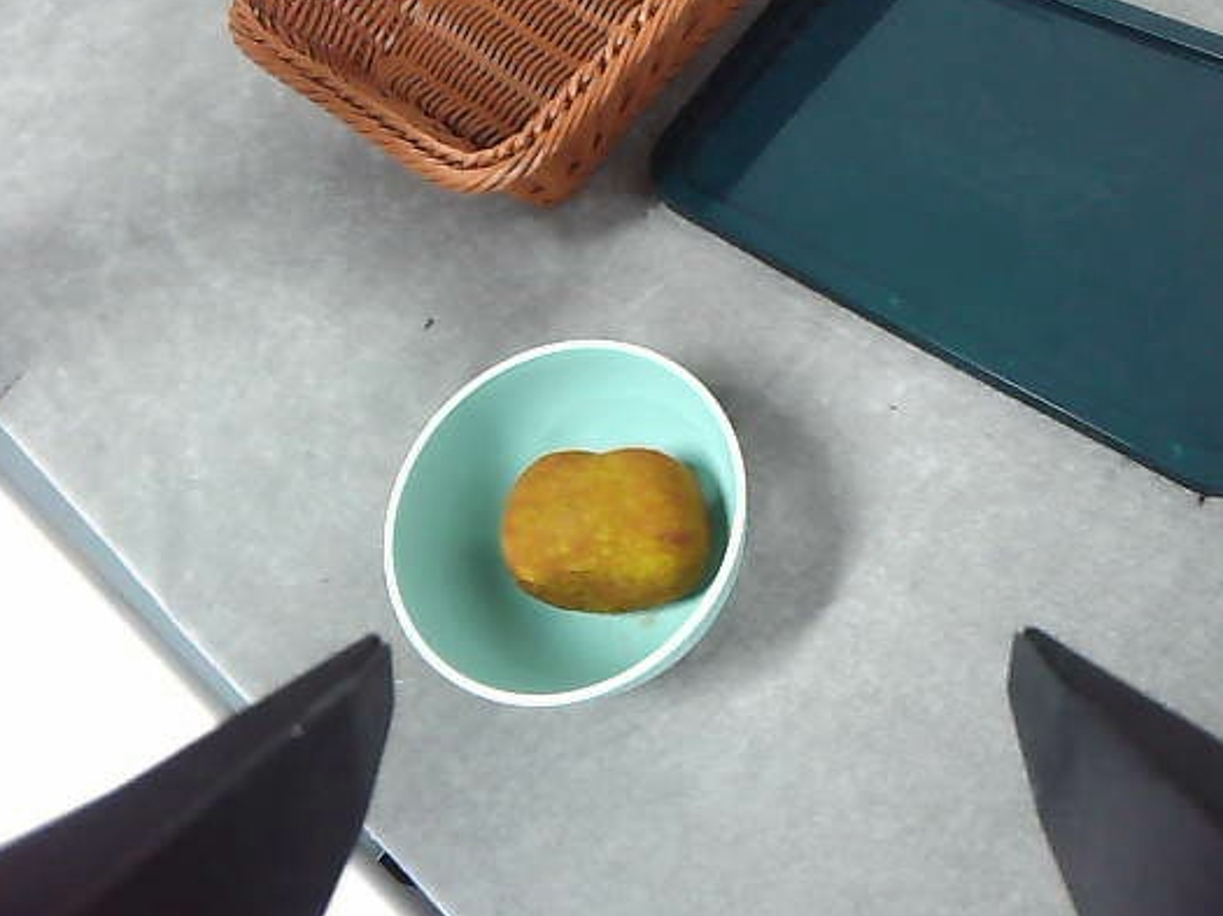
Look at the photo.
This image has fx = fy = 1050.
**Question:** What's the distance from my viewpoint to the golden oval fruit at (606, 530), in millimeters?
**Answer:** Depth: 334 millimeters.

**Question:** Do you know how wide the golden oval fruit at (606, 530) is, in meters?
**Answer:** About 0.069 meters across.

